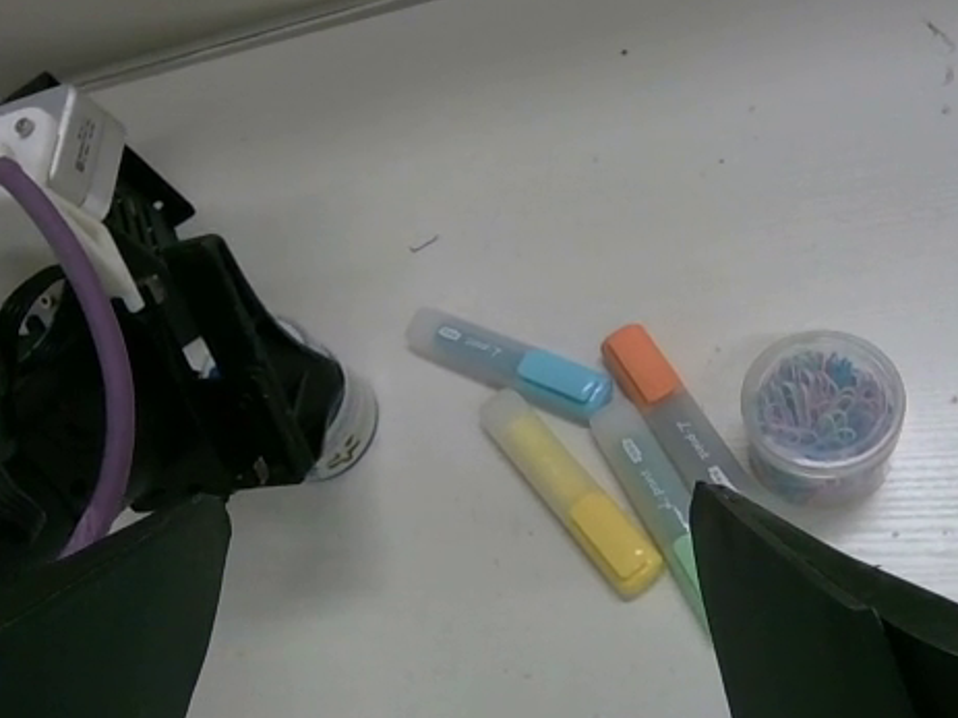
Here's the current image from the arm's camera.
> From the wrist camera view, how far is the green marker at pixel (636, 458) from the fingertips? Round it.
Roughly 0.23 metres.
